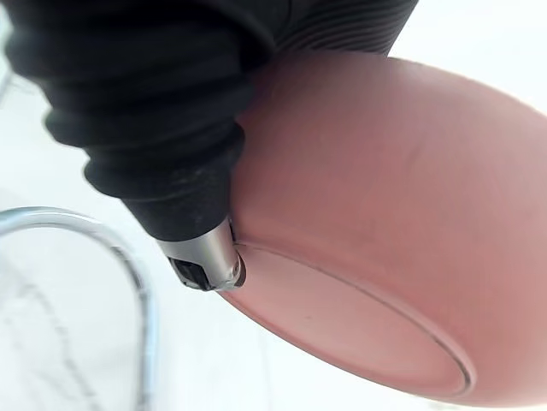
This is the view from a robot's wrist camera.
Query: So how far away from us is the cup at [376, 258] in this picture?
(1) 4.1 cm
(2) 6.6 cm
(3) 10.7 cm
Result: (2) 6.6 cm
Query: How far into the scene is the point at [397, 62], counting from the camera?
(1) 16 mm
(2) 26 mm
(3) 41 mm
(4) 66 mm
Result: (4) 66 mm
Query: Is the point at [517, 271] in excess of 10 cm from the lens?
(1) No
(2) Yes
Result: (1) No
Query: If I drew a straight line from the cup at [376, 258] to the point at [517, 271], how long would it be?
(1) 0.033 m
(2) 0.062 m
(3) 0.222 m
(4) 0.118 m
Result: (1) 0.033 m
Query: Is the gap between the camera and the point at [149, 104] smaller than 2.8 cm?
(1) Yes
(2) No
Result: (2) No
